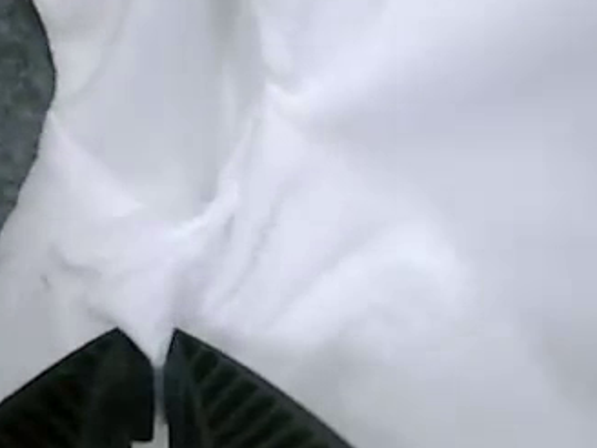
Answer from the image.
depth of the surface at <352, 70> ... 13 cm
distance camera to the surface at <95, 26> ... 12 cm
range to the surface at <350, 190> ... 14 cm
the surface at <281, 427> / the surface at <510, 403> distance ... 6 cm
